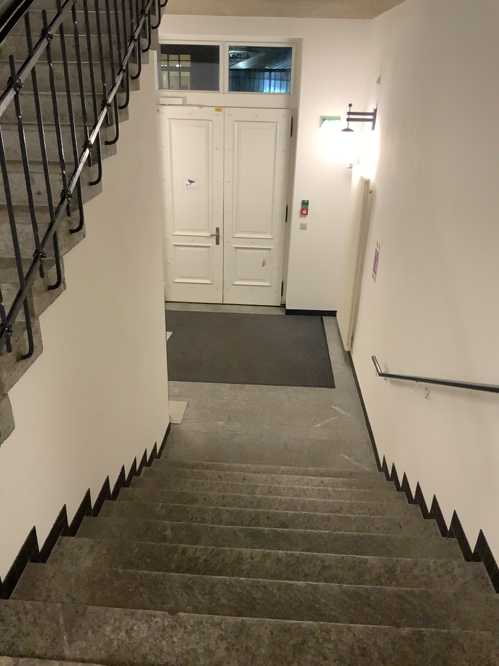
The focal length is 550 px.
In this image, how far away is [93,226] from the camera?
276 centimetres

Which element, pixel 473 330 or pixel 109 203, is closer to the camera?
pixel 473 330

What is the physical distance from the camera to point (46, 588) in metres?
2.05

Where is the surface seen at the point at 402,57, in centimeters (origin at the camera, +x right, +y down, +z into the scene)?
(122, -212, 437)

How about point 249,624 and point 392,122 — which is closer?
point 249,624

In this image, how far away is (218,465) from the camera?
4.31 meters

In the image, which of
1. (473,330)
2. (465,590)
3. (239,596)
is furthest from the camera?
(473,330)

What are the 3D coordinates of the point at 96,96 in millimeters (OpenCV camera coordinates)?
(-679, -1022, 2459)

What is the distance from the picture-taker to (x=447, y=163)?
3.24 metres

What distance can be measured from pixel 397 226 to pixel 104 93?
104 inches

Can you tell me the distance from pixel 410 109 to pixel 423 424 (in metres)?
2.32

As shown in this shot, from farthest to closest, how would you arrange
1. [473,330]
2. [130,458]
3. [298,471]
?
[298,471]
[130,458]
[473,330]

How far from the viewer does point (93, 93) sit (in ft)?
8.03

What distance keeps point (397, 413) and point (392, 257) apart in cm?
129

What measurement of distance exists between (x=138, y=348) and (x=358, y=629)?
2491 millimetres

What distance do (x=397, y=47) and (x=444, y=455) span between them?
3379 millimetres

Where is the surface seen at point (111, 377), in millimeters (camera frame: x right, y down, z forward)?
(-814, 306, 3283)

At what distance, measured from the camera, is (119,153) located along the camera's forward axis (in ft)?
10.7

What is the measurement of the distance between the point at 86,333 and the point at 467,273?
197 centimetres

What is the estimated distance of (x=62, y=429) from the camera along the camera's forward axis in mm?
2504

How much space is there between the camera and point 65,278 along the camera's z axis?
2.47 metres

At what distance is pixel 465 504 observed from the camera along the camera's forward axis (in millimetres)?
2725

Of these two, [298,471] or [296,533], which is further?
[298,471]
